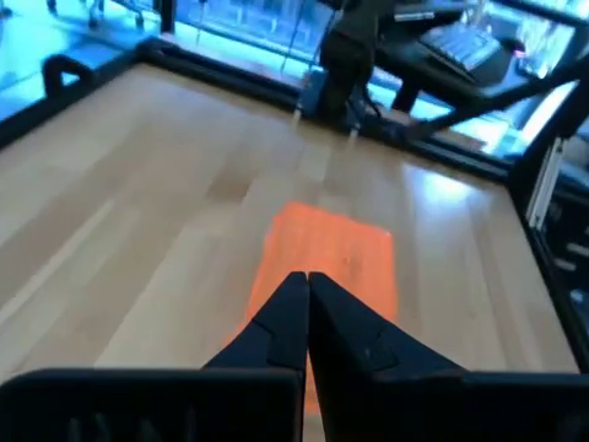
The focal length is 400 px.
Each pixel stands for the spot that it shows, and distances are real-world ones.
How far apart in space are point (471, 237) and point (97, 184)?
511 millimetres

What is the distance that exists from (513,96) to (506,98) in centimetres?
1.1

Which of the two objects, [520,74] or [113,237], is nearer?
[113,237]

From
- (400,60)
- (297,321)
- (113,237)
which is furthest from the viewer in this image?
(400,60)

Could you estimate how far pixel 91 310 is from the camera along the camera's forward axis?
336 millimetres

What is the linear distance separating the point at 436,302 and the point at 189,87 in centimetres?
53.0

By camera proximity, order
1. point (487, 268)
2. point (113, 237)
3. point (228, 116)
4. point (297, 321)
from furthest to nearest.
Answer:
point (228, 116) → point (487, 268) → point (113, 237) → point (297, 321)

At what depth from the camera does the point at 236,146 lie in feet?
1.95

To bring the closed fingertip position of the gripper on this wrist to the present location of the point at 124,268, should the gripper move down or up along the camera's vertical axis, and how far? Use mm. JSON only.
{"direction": "down", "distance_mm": 26}

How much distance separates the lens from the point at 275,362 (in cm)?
6.0

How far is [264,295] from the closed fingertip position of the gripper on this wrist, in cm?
28.8

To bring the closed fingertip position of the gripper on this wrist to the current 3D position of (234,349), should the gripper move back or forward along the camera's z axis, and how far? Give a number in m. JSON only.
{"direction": "back", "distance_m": 0.045}

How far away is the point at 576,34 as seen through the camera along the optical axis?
114.88 inches

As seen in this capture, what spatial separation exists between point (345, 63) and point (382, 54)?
326 millimetres

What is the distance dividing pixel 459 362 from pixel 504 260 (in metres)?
0.22

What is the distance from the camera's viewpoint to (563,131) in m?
0.67

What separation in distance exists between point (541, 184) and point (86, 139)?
699 millimetres

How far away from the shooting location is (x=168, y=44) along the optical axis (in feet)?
2.50

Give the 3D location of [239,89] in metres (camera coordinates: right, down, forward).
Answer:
(-0.101, -0.242, 0.725)

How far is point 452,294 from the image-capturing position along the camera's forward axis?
1.595ft

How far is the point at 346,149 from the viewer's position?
683 mm

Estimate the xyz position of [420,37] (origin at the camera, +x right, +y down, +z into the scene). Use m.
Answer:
(0.310, -0.456, 1.008)

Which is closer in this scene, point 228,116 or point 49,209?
point 49,209

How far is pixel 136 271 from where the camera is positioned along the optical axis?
379mm

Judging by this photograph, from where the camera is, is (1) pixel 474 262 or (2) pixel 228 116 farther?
(2) pixel 228 116

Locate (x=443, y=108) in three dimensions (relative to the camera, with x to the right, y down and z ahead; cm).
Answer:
(35.9, -27.2, 98.7)

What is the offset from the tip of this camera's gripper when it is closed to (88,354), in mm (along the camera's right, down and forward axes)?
(-169, 87, 198)
